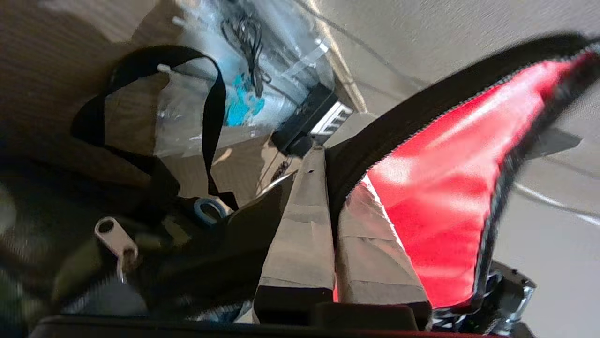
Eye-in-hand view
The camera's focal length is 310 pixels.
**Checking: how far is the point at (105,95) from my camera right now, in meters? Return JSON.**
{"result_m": 0.283}

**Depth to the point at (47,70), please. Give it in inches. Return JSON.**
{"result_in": 9.7}

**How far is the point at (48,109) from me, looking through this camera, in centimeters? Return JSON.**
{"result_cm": 26.1}

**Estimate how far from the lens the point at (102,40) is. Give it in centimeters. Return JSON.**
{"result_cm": 26.7}

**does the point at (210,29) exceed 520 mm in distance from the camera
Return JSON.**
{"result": false}

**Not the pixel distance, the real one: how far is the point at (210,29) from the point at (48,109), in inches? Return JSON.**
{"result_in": 6.8}

